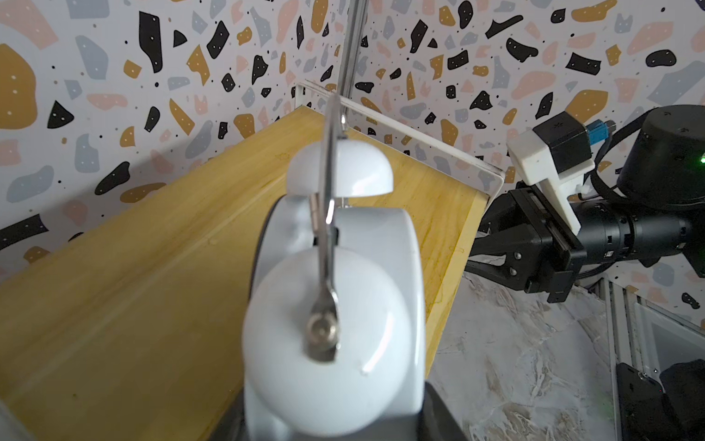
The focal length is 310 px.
Question: For this image, is pixel (x=548, y=290) less than 20 in away from the camera? Return a boolean.
Answer: true

Question: Which is at a greater distance from the camera, pixel (x=453, y=357) or pixel (x=27, y=315)?
Answer: pixel (x=453, y=357)

Question: Which has the larger distance to the camera, pixel (x=563, y=253) or pixel (x=622, y=290)?
Answer: pixel (x=622, y=290)

Question: Looking at this photo, what's the depth of pixel (x=699, y=163)? No need to be exact.
Answer: ~9 in

Question: What's the camera's distance to pixel (x=567, y=171)? No need to be exact.
Answer: ~10 in

Question: Please give distance of pixel (x=622, y=290) from pixel (x=453, y=357). No need to be exact.
Answer: ~19 in

Question: Judging from the image, how far is pixel (x=567, y=171) from pixel (x=699, y=163)? No need to be exact.
Answer: ~3 in

Question: Give an estimate of the distance between pixel (x=27, y=315) and pixel (x=548, y=290). No need to be exact.
Answer: ~14 in

